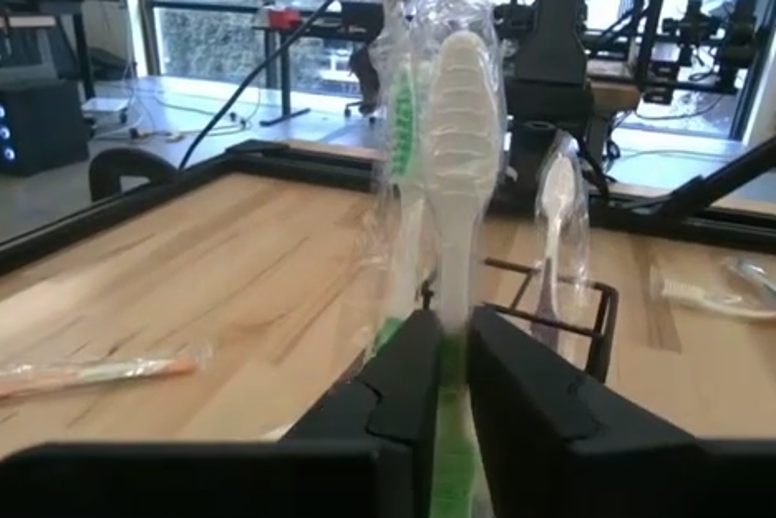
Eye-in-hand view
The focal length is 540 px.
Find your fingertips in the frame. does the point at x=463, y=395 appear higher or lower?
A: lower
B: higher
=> A
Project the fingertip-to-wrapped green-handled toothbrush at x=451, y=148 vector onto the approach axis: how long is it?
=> 0.9 cm
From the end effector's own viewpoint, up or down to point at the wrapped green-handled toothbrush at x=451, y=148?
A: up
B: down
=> A
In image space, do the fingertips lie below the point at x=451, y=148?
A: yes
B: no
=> A
